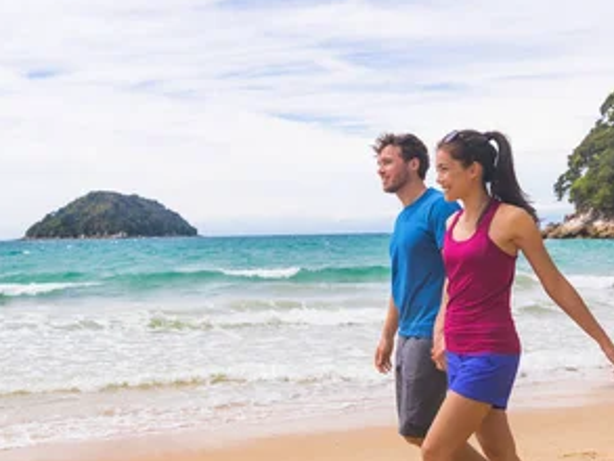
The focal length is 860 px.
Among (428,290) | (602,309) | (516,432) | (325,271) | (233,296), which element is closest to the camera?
(428,290)

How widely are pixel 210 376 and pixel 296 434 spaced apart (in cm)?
291

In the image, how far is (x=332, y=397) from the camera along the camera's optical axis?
908 cm

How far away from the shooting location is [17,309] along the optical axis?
19055mm

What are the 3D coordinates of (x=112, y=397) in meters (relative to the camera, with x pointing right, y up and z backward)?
(-2.08, -1.78, -9.03)

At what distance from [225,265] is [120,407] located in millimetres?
36311

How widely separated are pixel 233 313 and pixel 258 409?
9.06m

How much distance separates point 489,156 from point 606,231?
66.8m

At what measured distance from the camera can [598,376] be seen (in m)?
10.3

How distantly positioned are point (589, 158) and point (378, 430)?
220ft

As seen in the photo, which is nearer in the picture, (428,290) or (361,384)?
(428,290)

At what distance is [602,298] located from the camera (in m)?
19.7

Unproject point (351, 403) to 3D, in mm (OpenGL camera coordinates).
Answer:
(421, -1722, -8726)

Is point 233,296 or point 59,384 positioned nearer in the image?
point 59,384

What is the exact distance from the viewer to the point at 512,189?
3.42 metres

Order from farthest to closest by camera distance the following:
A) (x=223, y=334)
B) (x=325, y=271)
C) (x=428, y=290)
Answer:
(x=325, y=271) > (x=223, y=334) > (x=428, y=290)

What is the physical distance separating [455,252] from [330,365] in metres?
7.59

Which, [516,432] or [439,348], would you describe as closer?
[439,348]

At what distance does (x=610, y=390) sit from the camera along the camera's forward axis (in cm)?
938

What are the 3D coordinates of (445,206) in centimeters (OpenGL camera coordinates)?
(59, 10, -390)

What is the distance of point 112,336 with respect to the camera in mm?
13704

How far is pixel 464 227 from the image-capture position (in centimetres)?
349

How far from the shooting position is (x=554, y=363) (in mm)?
11102
